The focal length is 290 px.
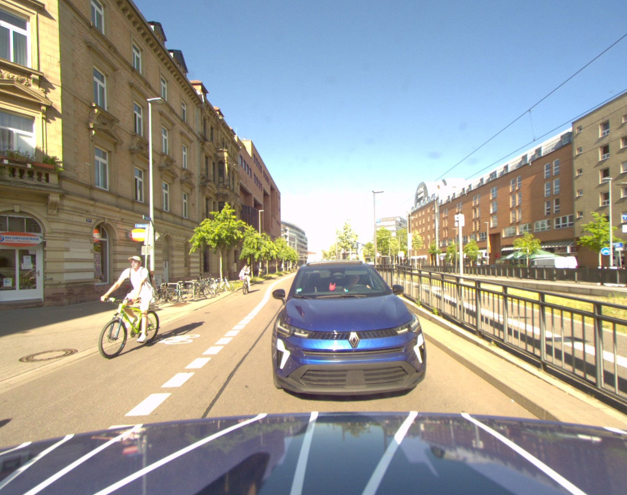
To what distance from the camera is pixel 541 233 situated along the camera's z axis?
147 feet

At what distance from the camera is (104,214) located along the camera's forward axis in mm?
14353

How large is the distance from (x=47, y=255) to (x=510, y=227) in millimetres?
63356

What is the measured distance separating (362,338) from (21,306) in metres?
14.4

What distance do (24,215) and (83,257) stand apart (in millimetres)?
2509

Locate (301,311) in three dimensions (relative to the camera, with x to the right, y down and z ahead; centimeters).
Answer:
(-15, 83, 374)

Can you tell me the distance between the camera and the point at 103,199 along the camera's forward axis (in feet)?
47.3

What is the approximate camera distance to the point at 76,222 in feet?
41.7

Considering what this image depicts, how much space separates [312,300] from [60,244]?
1228 cm

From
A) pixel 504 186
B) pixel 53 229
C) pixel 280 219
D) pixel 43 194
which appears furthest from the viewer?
pixel 280 219

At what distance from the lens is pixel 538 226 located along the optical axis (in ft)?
152

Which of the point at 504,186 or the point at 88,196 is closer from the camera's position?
the point at 88,196

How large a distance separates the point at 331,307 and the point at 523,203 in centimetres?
5750

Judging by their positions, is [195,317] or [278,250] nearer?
[195,317]

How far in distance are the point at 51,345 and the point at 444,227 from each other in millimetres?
84799

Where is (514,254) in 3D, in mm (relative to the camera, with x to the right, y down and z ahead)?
(30230, 1114, 43806)

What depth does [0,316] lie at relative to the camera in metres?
10.2

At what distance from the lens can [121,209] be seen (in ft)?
51.4

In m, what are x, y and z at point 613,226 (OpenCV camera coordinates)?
(27.72, -1.82, 27.03)

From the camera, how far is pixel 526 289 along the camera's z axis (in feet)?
52.8

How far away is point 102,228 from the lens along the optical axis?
1465 centimetres

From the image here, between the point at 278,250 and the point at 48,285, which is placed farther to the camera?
the point at 278,250

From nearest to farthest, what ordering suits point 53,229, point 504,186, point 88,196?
point 53,229 < point 88,196 < point 504,186
